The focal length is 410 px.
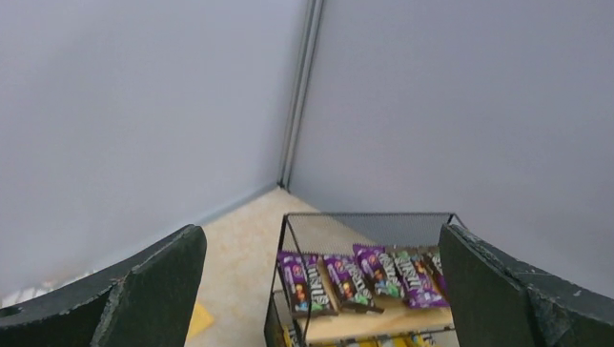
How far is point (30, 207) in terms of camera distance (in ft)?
2.08

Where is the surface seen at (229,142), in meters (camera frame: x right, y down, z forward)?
(-0.175, -0.070, 0.945)

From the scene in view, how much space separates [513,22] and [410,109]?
258 mm

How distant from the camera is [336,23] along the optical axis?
0.95m

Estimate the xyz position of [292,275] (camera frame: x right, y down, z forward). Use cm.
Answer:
(-2.0, 14.4, 57.7)

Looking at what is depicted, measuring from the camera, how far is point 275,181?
3.820ft

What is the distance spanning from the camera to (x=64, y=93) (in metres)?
0.60

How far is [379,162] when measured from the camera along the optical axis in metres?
0.99

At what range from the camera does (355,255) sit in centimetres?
63.7

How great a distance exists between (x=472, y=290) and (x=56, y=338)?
0.336 feet

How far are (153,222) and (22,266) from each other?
24.1cm

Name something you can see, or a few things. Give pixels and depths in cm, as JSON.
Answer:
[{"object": "shelf", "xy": [281, 268], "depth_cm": 59.4}]

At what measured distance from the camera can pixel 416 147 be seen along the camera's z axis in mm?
918

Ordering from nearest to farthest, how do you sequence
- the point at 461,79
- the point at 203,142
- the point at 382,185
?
the point at 461,79, the point at 203,142, the point at 382,185

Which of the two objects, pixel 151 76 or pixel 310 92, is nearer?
pixel 151 76

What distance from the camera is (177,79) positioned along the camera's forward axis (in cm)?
75.4

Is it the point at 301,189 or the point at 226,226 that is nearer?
the point at 226,226

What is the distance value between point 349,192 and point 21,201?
2.287 feet
